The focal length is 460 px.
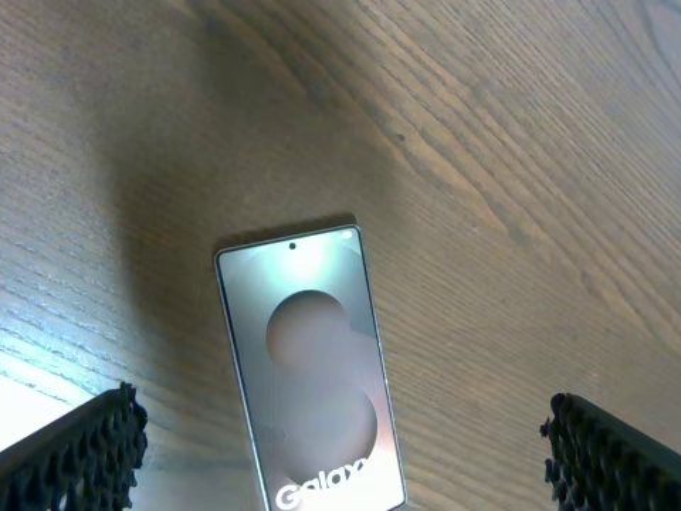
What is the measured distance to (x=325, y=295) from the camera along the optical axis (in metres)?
0.240

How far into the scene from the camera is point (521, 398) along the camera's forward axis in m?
0.313

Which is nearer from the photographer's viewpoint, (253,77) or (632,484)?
(632,484)

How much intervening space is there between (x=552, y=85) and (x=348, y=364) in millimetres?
248

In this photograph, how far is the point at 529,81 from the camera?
31.8 cm

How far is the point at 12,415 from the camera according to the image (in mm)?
191

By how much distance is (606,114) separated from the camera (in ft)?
1.160

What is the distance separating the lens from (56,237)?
0.198 m

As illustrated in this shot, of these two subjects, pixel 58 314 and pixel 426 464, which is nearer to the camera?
pixel 58 314

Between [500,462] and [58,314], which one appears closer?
[58,314]

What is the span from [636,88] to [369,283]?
29.5 cm

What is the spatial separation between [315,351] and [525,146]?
0.668 feet

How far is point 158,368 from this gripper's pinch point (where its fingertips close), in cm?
14.9

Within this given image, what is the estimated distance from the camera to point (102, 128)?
206mm

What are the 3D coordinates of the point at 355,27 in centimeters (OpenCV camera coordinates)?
(0.9, -12.9, 26.1)

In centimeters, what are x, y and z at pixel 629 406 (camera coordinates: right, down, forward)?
(23.5, 12.3, 36.4)

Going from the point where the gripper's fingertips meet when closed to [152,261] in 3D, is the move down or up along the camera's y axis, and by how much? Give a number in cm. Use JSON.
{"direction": "up", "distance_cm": 3.1}

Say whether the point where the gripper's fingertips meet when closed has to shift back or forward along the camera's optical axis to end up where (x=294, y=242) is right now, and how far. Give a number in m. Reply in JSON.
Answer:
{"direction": "forward", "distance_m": 0.139}

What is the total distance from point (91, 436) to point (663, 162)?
45.7 centimetres

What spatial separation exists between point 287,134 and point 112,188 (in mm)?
88

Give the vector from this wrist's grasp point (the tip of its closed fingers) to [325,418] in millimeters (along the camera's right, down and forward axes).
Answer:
(-10, 52, 149)

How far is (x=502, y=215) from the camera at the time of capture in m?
0.306

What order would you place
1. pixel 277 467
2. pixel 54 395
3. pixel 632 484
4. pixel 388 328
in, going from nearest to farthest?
1. pixel 632 484
2. pixel 54 395
3. pixel 277 467
4. pixel 388 328

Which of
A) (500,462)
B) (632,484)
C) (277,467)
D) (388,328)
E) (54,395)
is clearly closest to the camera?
(632,484)

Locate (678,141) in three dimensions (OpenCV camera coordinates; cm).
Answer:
(30.0, -10.1, 39.5)

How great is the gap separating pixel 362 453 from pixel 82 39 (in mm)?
243

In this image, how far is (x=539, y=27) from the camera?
1.060ft
